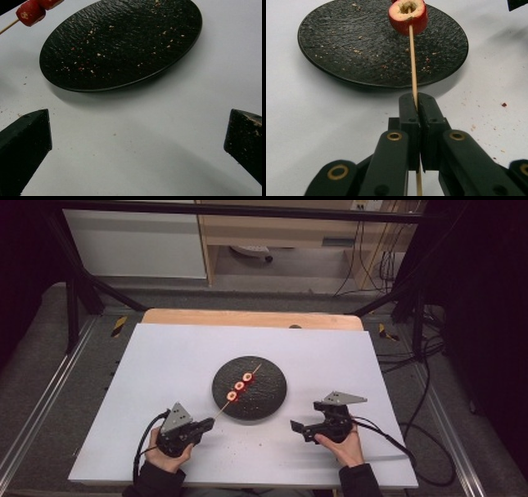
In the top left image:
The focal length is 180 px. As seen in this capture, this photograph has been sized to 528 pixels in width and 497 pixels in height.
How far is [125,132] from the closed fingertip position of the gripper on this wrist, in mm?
54

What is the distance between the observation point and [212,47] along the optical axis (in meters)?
0.20

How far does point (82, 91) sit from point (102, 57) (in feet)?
0.22

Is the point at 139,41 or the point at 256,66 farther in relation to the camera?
the point at 139,41

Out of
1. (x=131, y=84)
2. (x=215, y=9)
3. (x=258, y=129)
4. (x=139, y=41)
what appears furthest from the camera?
(x=215, y=9)

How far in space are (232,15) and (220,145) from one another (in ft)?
0.60

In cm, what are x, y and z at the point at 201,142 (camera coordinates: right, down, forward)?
(5.4, 3.5, 14.1)

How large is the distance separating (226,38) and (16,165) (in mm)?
229

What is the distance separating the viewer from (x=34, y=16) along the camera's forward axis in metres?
0.18

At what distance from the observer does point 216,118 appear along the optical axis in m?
0.15

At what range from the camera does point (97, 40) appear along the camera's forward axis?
0.809ft

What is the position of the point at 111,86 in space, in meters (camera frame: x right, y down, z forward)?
(-0.018, -0.011, 0.167)

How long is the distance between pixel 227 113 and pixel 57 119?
0.530 ft

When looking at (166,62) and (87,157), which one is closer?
(87,157)

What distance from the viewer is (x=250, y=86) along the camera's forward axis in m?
0.16

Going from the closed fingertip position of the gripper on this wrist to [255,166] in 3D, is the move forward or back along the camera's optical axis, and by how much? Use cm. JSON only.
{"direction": "back", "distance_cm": 3.7}

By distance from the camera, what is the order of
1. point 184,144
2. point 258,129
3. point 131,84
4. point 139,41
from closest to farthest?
point 258,129 < point 184,144 < point 131,84 < point 139,41

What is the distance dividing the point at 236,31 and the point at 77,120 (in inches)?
8.11

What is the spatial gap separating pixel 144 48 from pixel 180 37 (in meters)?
0.04

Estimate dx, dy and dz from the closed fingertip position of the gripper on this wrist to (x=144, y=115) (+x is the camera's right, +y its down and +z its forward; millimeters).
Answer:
(10, 10, 54)

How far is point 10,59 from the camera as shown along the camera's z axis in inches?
11.44

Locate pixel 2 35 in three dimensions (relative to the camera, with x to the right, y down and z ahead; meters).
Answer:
(-0.278, -0.135, 0.366)

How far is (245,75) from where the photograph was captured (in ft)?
0.56

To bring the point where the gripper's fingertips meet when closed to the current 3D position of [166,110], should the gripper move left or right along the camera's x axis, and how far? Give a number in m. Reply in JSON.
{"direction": "right", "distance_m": 0.030}

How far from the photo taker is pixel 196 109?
160 mm

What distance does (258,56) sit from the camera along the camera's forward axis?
0.599ft

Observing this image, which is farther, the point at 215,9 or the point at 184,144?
the point at 215,9
